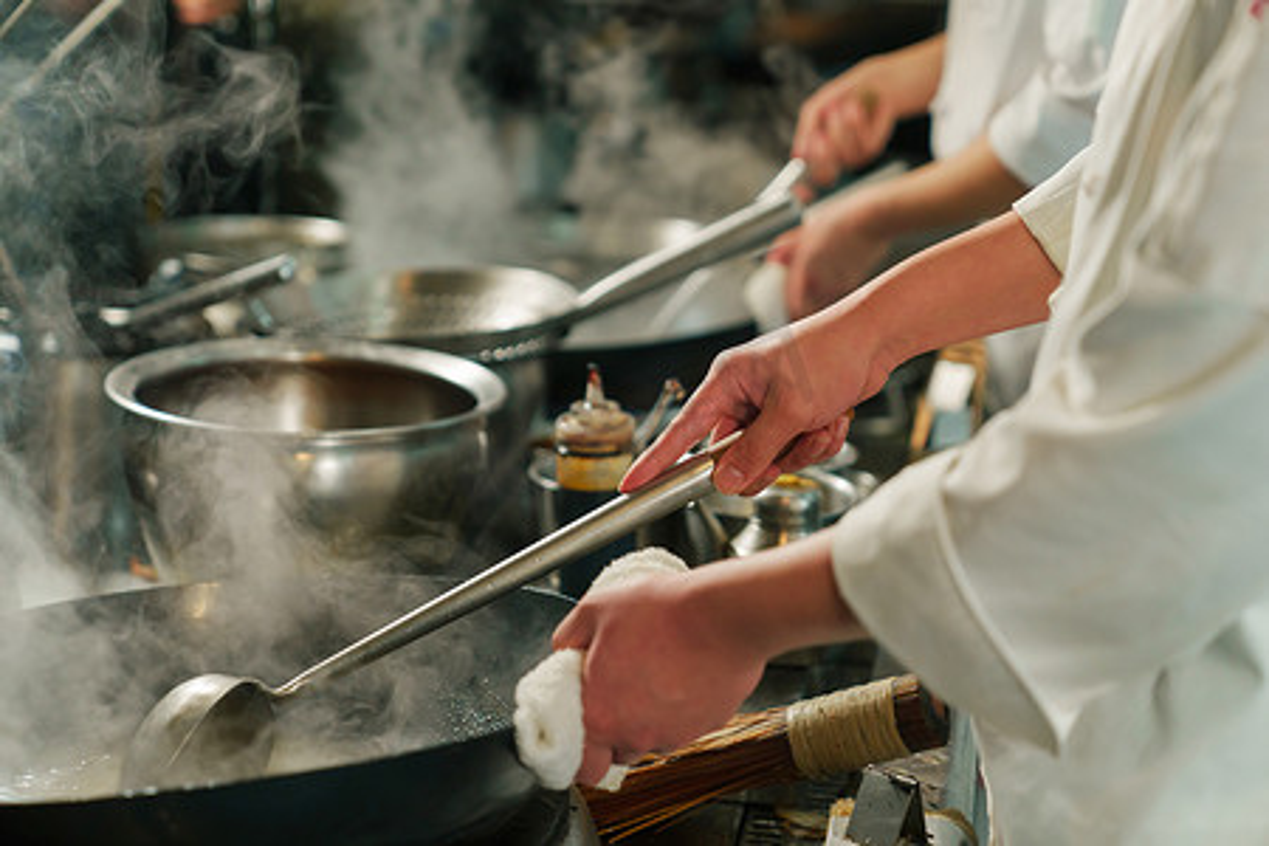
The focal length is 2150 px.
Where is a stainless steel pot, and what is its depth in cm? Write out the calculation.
Location: (300, 452)
Opposite edges: (125, 458), (486, 444)
Apparent span = √((486 − 125)² + (458 − 444)²) = 361 px
Real span ≈ 24.3 cm
Distance from the camera = focal length × real span ÷ apparent span = 2150 × 24.3 ÷ 361 = 144.7 cm
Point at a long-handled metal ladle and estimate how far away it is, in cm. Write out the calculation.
Location: (246, 706)
Opposite edges: (122, 779), (737, 435)
Apparent span = √((737 − 122)² + (779 − 435)²) = 705 px
Real span ≈ 40.6 cm
Distance from the camera = focal length × real span ÷ apparent span = 2150 × 40.6 ÷ 705 = 123.8 cm
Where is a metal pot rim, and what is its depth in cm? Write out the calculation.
Location: (305, 351)
Opposite edges: (105, 379), (506, 387)
Apparent span = √((506 − 105)² + (387 − 379)²) = 401 px
Real span ≈ 29.4 cm
Distance from the camera = focal length × real span ÷ apparent span = 2150 × 29.4 ÷ 401 = 157.6 cm
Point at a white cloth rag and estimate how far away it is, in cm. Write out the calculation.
Location: (562, 689)
Opposite edges: (534, 771), (638, 551)
Apparent span = √((638 − 534)² + (771 − 551)²) = 243 px
Real span ≈ 12.3 cm
Distance from the camera = focal length × real span ÷ apparent span = 2150 × 12.3 ÷ 243 = 108.8 cm
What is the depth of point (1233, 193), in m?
1.011
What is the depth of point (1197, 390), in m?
1.013
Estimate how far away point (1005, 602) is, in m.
1.048
